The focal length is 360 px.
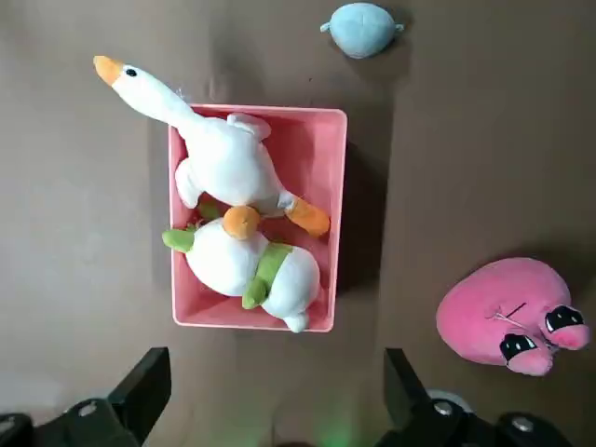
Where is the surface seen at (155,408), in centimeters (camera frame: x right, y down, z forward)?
(-5.0, 6.4, 12.4)

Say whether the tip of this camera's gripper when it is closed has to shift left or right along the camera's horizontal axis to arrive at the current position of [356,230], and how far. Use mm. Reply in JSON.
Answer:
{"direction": "right", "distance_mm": 104}

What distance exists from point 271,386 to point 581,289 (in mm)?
572

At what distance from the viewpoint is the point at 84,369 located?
671 mm

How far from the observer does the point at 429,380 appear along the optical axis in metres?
0.655

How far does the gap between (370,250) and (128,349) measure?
477 millimetres

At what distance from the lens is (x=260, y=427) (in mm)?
683

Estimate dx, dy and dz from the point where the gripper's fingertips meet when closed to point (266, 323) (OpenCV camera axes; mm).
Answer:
(-41, 95, 393)

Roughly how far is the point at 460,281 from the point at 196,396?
524mm

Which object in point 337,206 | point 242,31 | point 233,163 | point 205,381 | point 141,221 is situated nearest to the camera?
point 233,163

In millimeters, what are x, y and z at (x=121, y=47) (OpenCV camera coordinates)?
(-281, -282, 566)

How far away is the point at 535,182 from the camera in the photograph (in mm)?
585

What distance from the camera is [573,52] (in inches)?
21.57

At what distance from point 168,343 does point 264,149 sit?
0.402 m

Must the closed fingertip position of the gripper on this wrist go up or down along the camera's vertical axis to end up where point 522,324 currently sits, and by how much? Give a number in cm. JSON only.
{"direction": "down", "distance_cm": 7.8}

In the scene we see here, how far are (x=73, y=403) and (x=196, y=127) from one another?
0.598m

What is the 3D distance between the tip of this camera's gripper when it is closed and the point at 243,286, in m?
0.356

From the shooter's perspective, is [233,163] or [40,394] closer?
[233,163]

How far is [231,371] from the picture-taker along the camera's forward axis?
663mm

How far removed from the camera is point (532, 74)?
555mm

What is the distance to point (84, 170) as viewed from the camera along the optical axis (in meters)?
0.603

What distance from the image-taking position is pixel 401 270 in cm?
61.9

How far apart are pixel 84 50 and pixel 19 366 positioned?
1.914 feet

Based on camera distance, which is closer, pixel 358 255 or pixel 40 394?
pixel 358 255

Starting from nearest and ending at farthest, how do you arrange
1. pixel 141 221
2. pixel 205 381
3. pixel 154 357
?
pixel 154 357 → pixel 141 221 → pixel 205 381

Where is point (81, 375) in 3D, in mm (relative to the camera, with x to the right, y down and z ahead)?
(-410, 284, 674)

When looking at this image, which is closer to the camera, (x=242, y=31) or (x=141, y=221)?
(x=242, y=31)
